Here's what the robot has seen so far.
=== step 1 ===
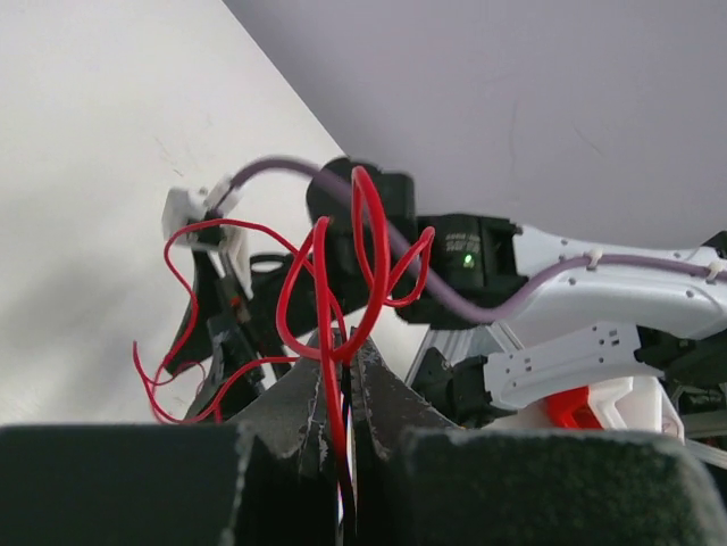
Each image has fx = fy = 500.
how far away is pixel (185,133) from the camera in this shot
60.4 centimetres
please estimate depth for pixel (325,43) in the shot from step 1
75.1 centimetres
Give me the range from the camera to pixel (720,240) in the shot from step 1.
36.5 centimetres
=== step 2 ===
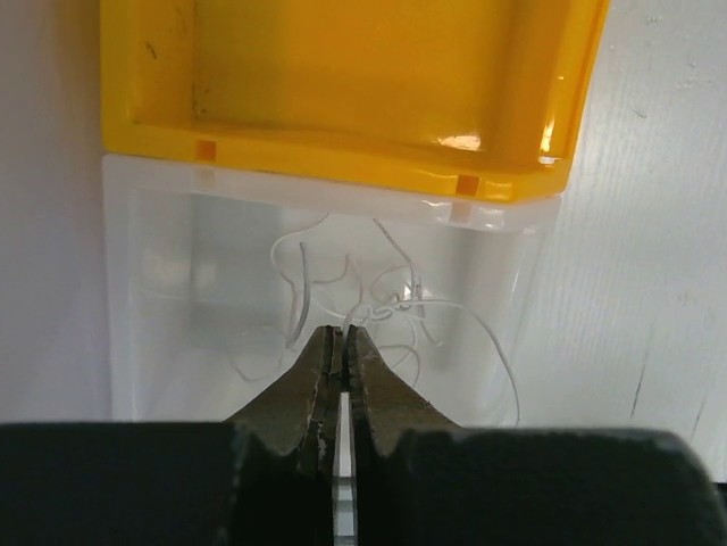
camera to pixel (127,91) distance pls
15.8 centimetres
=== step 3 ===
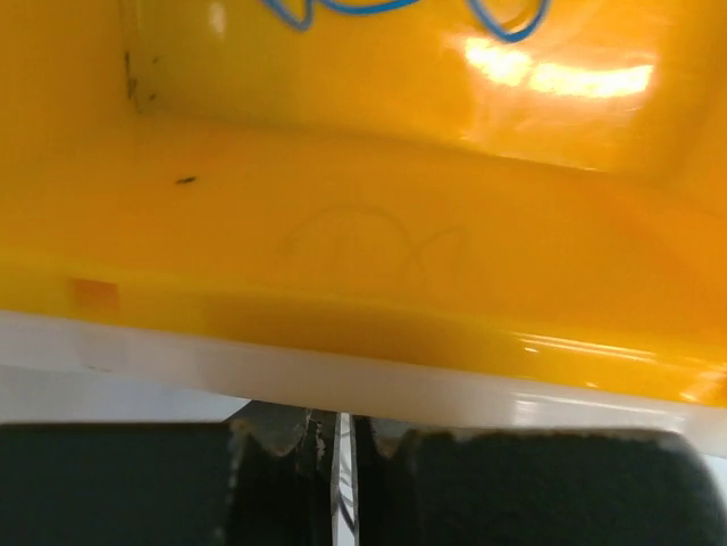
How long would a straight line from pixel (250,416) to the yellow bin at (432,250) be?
4.2 centimetres
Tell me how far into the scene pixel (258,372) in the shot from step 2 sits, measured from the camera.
27.3 centimetres
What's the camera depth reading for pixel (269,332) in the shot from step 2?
27.1 centimetres
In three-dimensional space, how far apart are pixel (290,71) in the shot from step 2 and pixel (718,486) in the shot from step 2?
36.1 centimetres
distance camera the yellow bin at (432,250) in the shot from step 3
8.9 centimetres
